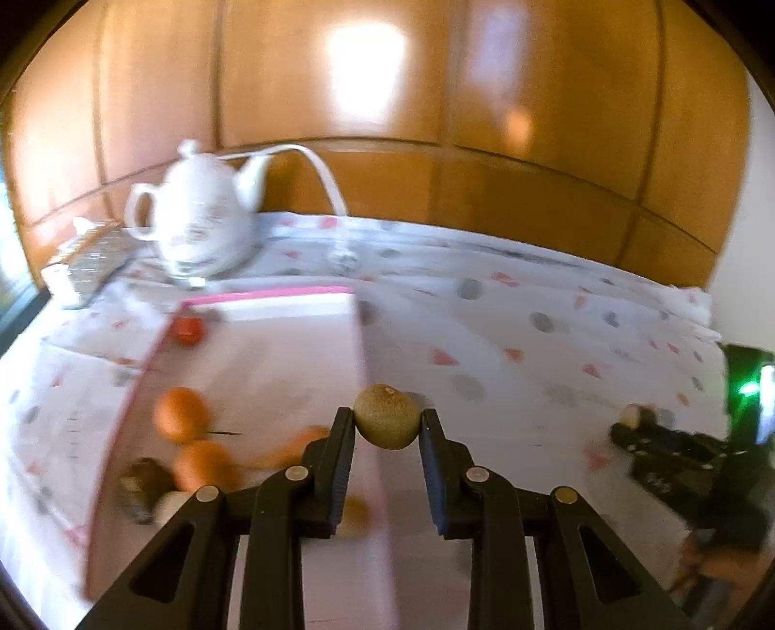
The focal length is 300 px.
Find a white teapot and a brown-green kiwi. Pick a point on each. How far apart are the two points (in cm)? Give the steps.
White teapot: pixel (201, 218), depth ≈ 29.4 cm
Brown-green kiwi: pixel (386, 416), depth ≈ 11.0 cm
Gap in the image plane ≈ 28.6 cm
Depth gap = 29.4 - 11.0 = 18.4 cm
Straight-line distance = √(gap in the image plane² + depth gap²) = √(28.6² + 18.4²) = 34.0 cm
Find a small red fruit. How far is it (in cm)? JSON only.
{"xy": [188, 331], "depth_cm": 23.8}
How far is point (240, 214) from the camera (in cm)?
33.6
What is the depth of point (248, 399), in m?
0.212
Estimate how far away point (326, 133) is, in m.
0.370
